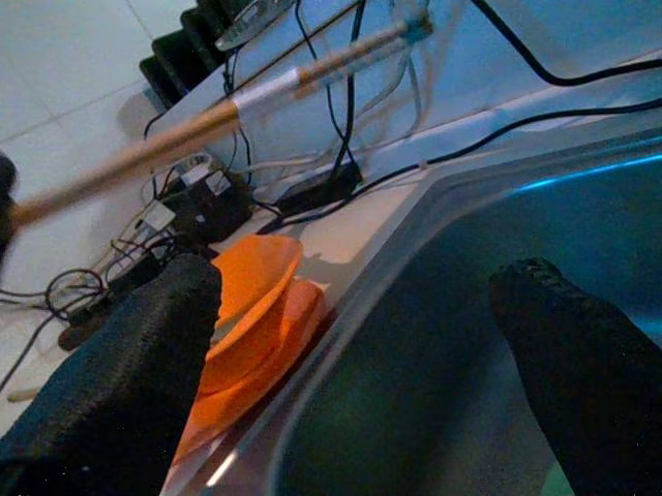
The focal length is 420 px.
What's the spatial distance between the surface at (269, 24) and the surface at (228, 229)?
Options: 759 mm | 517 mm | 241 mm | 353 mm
353 mm
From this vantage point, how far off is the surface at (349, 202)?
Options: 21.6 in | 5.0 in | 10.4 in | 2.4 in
21.6 in
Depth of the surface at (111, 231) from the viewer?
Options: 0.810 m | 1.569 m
0.810 m
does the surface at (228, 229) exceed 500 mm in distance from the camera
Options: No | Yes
Yes
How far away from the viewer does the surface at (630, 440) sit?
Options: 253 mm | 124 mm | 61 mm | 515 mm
61 mm
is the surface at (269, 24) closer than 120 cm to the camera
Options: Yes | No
Yes
